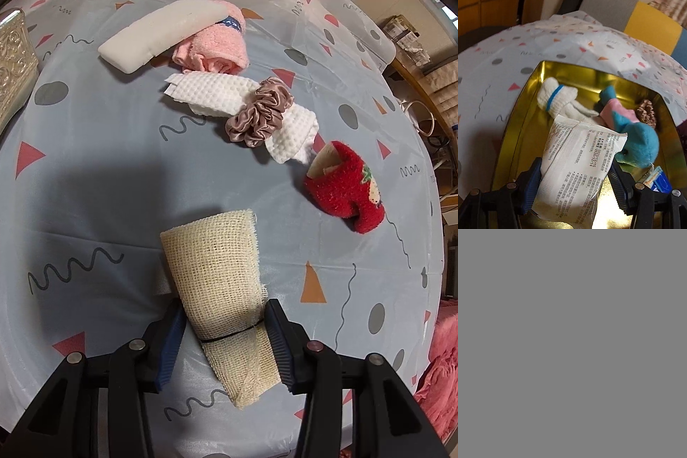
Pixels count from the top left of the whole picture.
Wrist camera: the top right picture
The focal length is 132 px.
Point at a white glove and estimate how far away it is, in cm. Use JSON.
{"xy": [554, 99], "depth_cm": 17.8}
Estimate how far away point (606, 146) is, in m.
0.11
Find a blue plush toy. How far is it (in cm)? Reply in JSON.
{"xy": [636, 142], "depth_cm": 14.5}
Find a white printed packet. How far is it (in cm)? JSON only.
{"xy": [576, 168], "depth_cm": 10.0}
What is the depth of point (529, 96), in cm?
20.3
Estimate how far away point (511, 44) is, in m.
0.34
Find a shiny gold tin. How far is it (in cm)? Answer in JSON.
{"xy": [524, 112], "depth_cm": 19.1}
